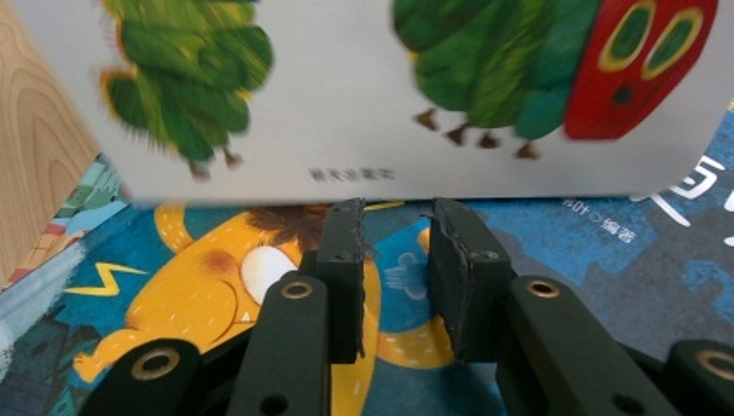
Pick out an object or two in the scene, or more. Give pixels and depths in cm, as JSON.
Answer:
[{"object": "orange creature", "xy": [225, 286], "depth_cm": 11.8}]

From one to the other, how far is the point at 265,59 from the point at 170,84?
0.094 ft

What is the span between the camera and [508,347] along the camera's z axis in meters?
0.067

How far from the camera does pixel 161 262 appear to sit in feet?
0.414

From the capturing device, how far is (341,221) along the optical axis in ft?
0.282

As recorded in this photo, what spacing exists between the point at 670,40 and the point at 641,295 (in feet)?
0.207

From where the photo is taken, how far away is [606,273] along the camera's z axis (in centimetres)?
10.3

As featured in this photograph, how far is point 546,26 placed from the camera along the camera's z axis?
0.086 metres

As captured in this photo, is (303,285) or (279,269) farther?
(279,269)

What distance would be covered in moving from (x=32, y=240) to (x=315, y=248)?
154 mm

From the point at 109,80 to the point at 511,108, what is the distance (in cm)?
10.9

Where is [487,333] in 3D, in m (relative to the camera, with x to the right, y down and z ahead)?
(0.024, 0.024, 0.072)

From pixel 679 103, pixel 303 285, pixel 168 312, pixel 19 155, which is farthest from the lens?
pixel 19 155

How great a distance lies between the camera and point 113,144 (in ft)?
0.379

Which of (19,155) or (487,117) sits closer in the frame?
(487,117)

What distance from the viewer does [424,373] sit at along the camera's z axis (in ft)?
0.317

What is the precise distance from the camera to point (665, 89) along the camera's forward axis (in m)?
0.093

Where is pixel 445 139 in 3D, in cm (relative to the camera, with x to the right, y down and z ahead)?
(2.3, -2.0, 10.6)
